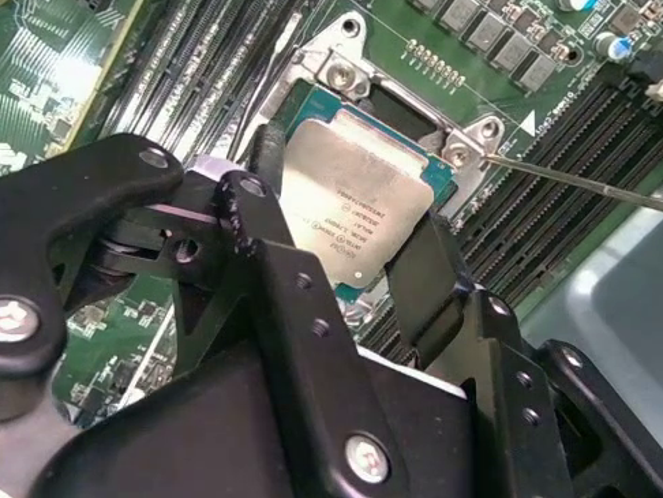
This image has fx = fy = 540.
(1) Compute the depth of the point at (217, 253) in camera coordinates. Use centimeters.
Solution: 10.6 cm
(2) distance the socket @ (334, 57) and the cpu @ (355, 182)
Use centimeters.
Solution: 4.6 cm
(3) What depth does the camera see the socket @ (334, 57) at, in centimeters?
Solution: 16.4 cm
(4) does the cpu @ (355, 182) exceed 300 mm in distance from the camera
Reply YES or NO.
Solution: NO
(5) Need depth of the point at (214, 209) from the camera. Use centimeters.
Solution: 10.8 cm
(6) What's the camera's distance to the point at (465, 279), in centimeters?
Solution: 12.9 cm
